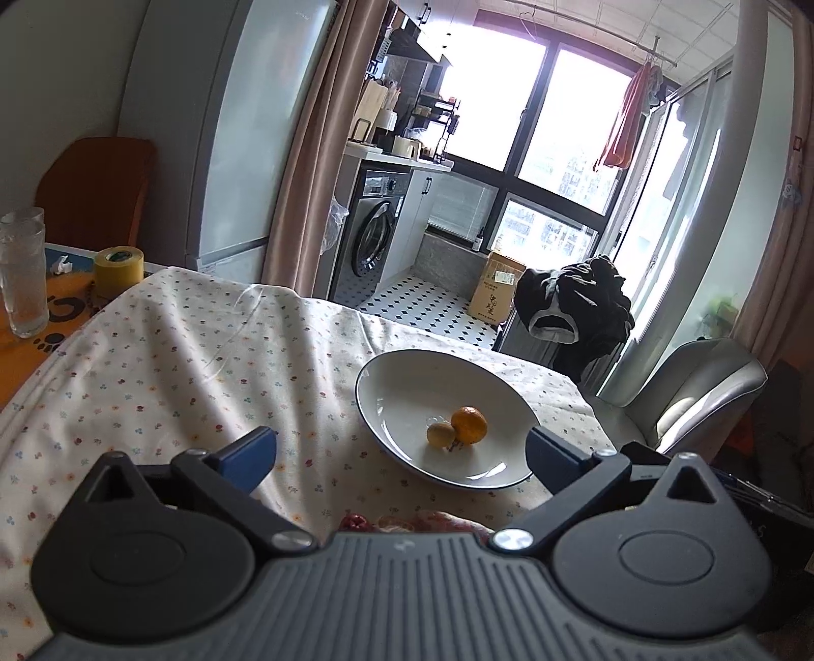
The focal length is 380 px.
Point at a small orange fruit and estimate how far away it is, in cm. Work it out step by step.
Position in the image: (470, 425)
Edges: (463, 407), (476, 443)
Size in pixels = sqrt((476 - 463)**2 + (443 - 407)**2) = 38 px
True size ~ 3.9 cm
Depth = focal length * true size / size in pixels = 380 * 3.9 / 38 = 39.0 cm
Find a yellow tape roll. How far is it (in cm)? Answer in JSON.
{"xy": [117, 267], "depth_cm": 39.0}
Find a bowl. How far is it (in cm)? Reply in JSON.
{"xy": [408, 389], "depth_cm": 42.6}
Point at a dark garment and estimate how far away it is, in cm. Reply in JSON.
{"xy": [575, 306], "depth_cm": 116.6}
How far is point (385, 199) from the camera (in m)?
1.88
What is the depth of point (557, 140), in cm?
229.1
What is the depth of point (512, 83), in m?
2.26
